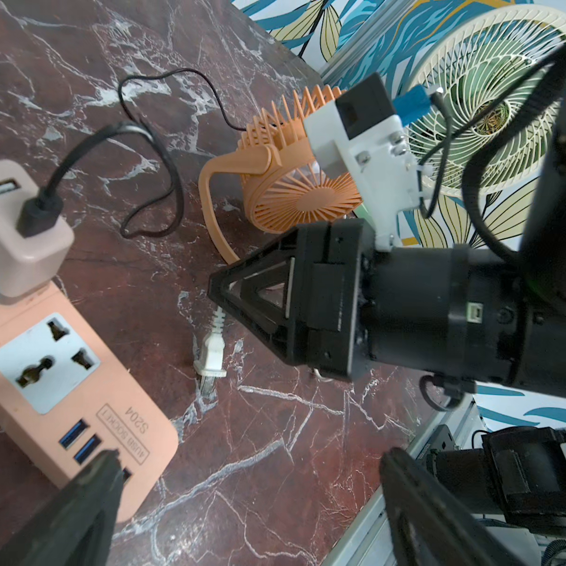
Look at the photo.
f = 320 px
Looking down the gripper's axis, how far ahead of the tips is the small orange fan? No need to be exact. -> Roughly 22 cm.
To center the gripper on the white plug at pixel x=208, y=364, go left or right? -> Left.
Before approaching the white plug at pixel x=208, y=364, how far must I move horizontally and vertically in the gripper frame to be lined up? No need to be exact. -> 3 cm left and 6 cm down.
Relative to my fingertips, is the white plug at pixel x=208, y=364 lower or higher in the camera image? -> Higher.
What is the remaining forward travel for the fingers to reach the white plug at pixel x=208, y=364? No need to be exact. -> Roughly 11 cm.
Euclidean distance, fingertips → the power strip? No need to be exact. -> Roughly 11 cm.
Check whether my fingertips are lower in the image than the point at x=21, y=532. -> No.
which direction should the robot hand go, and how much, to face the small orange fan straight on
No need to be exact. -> 4 cm right and 2 cm up.
